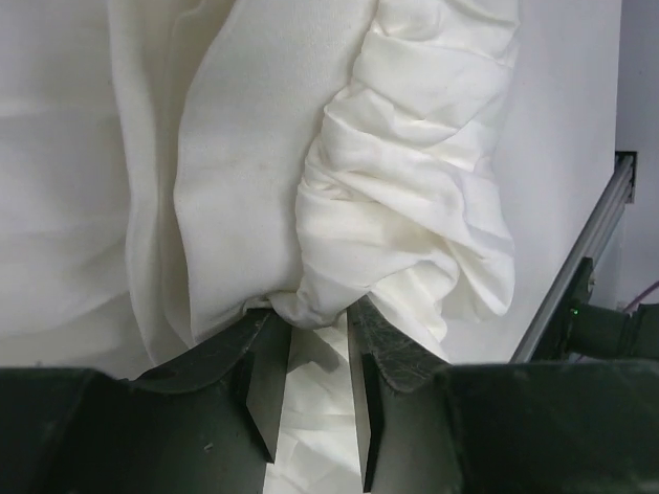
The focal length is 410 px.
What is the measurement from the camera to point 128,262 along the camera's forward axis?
0.123 m

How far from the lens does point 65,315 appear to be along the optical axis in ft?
0.378

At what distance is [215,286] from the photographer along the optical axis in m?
0.120

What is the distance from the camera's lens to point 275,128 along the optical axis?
11.5 centimetres

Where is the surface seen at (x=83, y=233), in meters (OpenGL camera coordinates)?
(-0.070, 0.004, -0.116)

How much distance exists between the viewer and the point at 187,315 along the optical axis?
0.448 ft

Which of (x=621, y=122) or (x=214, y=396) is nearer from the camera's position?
(x=214, y=396)

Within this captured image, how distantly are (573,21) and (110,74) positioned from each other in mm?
399

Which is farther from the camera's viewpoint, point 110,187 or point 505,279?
point 505,279

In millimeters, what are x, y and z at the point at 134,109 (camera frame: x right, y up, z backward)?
(-56, 40, -118)

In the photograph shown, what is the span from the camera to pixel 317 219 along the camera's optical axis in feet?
0.391

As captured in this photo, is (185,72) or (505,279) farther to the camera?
(505,279)

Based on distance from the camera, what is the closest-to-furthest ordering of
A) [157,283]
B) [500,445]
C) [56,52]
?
[500,445] → [56,52] → [157,283]

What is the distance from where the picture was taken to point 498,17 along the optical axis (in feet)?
0.435

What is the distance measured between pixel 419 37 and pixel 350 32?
22 mm

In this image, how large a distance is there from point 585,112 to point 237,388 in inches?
19.17

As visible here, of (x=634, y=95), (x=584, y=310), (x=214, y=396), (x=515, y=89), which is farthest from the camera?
(x=634, y=95)

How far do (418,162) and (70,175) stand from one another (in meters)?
0.098

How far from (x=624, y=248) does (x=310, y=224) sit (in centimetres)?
79.2

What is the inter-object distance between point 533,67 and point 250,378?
0.336m

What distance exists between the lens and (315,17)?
10.6 cm

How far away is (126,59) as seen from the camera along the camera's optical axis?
115mm

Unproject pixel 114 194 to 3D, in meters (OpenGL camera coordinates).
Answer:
(-0.063, 0.015, -0.120)
